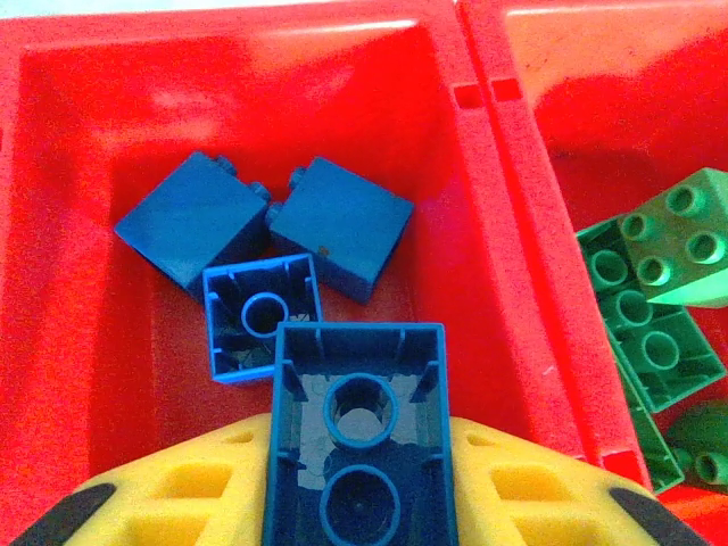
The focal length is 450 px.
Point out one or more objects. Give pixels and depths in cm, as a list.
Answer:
- blue lego (360,377): 8.1 cm

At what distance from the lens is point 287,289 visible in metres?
0.143

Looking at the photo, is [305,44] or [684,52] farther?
[684,52]

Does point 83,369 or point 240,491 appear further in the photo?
point 83,369

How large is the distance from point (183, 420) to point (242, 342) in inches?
1.75

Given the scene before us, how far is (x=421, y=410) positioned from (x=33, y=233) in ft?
0.313

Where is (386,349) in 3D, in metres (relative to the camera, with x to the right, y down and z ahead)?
(0.006, 0.015, 0.091)

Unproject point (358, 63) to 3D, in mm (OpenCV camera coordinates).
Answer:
(1, -61, 127)

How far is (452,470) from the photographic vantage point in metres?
0.077

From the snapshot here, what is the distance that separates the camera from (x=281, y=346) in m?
0.082

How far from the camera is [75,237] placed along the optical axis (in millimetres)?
120

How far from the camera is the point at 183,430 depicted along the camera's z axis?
0.154m

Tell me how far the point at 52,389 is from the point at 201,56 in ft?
0.295

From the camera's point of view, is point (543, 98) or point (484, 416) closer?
point (484, 416)

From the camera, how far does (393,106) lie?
0.471 ft

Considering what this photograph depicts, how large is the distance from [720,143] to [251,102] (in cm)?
17.3

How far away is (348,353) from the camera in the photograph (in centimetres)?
9.2

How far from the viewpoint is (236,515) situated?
2.34 inches
